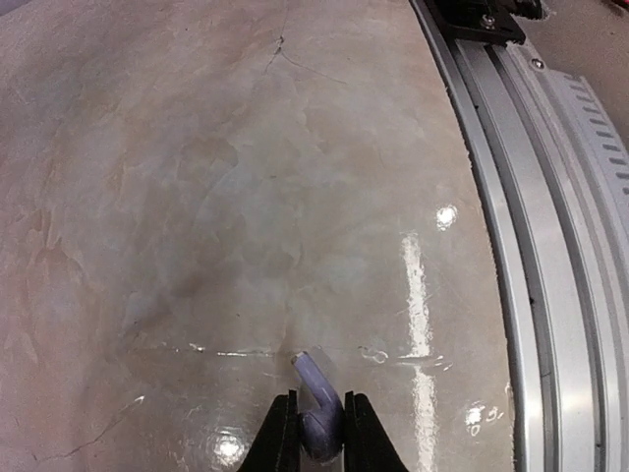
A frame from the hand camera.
The range from the camera to the point at (279, 22) is 21 cm.
The z-distance from the camera to the point at (206, 104) is 17 cm.
Measured from the camera, the point at (529, 74) is 19 cm away.
Along the camera's viewing axis, the point at (583, 265) is 13 cm out.
The picture puts the point at (507, 392) at a depth of 11 cm.
Of the pair the point at (483, 450) and the point at (555, 152), the one farther out is the point at (555, 152).
Measured point to point, the point at (279, 22) and the point at (529, 74) are 17 cm apart.
